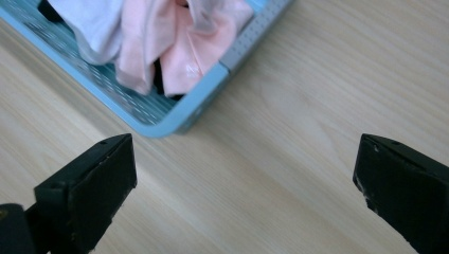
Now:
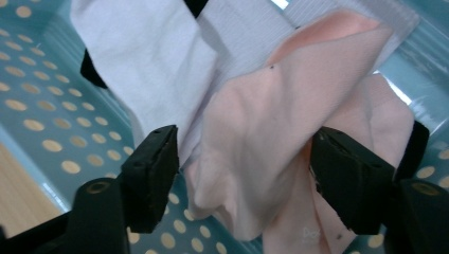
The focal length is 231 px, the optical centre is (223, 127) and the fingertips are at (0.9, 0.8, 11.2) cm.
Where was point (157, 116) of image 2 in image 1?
[93, 26]
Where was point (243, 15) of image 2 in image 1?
out of view
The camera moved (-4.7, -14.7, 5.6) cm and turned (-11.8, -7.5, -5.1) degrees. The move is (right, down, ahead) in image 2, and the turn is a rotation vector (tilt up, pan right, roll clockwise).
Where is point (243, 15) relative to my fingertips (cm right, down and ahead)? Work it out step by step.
Match in image 1: out of view, so can't triangulate
Estimated depth ~ 14.4 cm
Right of the camera = (x - centre x) * depth / focal length = (243 - 223) * 14.4 / 231 = 1.2 cm
Down from the camera = (y - centre y) * depth / focal length = (15 - 127) * 14.4 / 231 = -7.0 cm
Offset = (right, down, depth) - fingertips = (1.2, -7.0, 14.4) - (0.9, 0.8, 11.2) = (0.3, -7.8, 3.2) cm
Between the fingers? no
